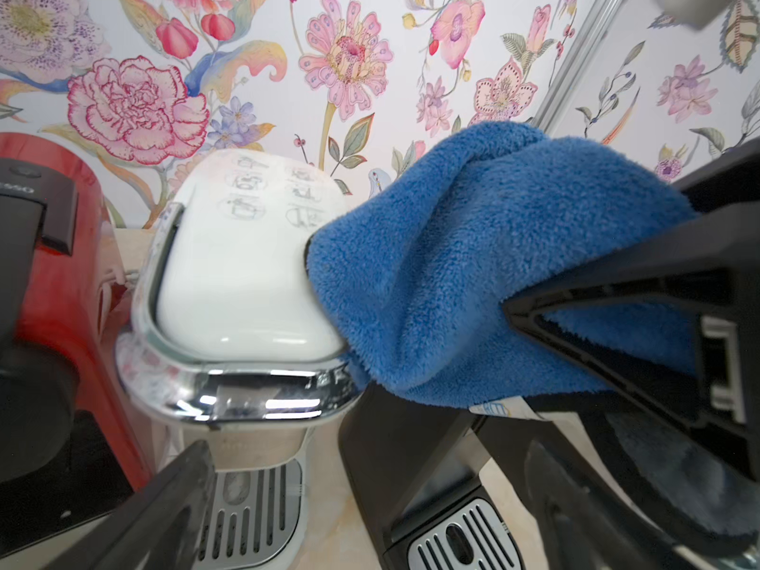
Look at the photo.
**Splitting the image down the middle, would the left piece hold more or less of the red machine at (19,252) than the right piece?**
more

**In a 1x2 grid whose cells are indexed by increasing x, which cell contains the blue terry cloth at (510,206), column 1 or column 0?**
column 1

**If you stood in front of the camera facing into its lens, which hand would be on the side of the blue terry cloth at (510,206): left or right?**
left

